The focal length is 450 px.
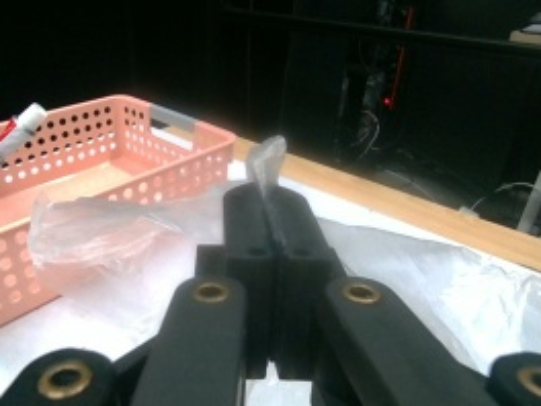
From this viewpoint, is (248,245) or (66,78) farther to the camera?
(66,78)

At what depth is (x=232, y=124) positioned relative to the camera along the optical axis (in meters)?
1.53

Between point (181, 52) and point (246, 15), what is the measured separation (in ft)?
0.86

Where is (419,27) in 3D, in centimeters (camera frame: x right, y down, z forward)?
(59.1, -70.5, 186.9)

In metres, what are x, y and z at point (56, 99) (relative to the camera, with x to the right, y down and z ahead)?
(-0.600, -0.290, 1.192)

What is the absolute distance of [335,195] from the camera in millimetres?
526

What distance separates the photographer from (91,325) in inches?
12.34

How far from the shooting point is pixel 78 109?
499 mm

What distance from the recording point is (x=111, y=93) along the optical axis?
1348mm

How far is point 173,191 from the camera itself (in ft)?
1.27

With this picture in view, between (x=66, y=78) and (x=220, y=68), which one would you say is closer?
(x=66, y=78)

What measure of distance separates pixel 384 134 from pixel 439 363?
2.02 metres

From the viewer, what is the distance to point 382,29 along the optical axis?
104.6 cm

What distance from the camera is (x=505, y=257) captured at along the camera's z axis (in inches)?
17.35

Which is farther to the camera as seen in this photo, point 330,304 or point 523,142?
point 523,142

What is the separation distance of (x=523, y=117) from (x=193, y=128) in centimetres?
146.2

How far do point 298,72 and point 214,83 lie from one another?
0.28 meters

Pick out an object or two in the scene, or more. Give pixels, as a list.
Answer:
- clear plastic bag (99, 232)
